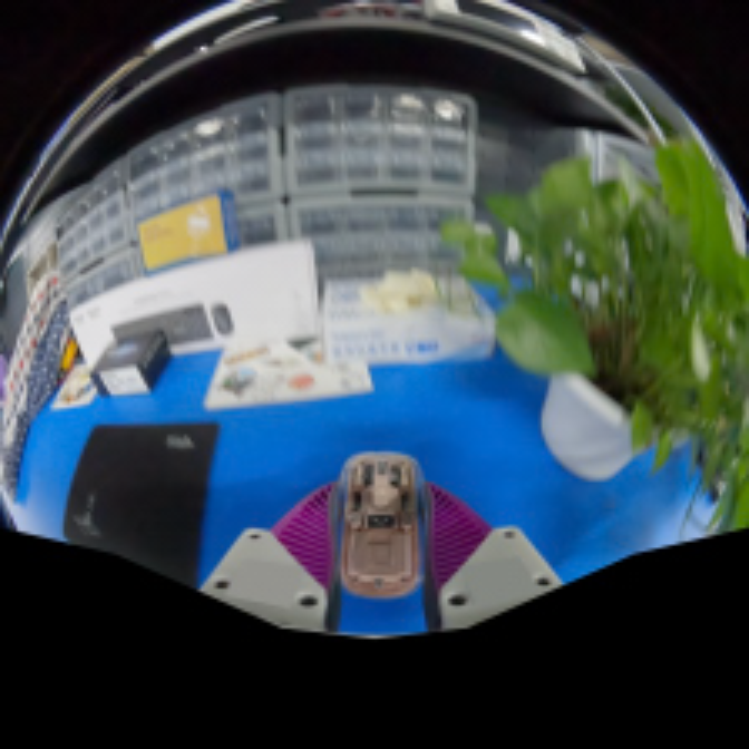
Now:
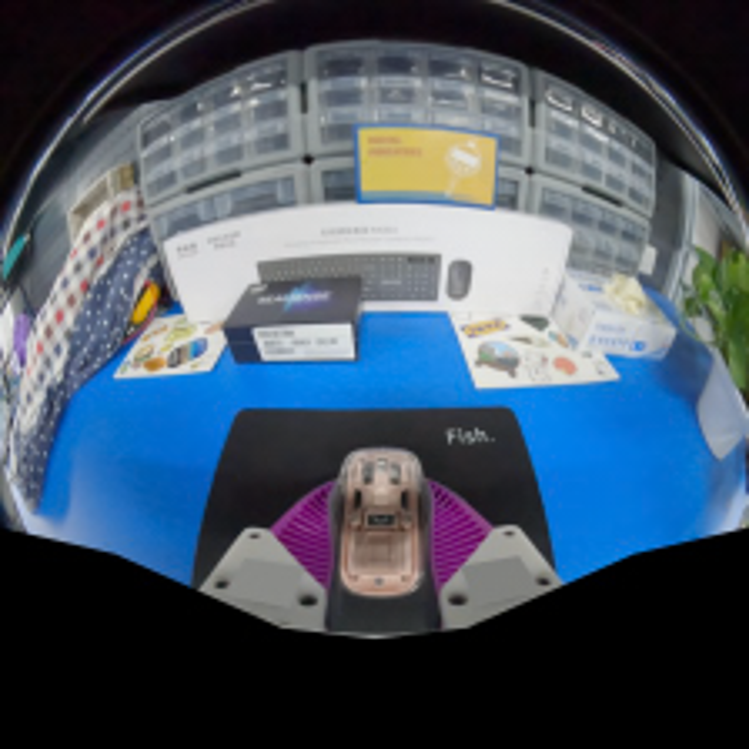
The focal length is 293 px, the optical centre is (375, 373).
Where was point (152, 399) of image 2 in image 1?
[65, 421]
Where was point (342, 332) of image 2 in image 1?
[134, 373]
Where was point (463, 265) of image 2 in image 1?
[221, 308]
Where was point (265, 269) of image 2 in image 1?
[115, 329]
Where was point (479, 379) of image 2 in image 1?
[212, 401]
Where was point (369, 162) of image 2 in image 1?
[146, 247]
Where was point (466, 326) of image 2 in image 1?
[230, 356]
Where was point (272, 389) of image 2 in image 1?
[110, 413]
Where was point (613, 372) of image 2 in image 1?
[367, 381]
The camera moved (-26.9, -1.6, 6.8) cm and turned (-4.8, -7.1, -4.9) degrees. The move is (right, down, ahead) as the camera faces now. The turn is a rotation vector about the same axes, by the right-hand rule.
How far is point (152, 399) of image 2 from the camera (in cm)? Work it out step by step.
In image 1: (65, 421)
Lens distortion: too large to triangulate
Estimated depth ≈ 28.0 cm
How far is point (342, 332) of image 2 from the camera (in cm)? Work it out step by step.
In image 1: (134, 373)
Lens distortion: too large to triangulate
Estimated depth ≈ 28.0 cm
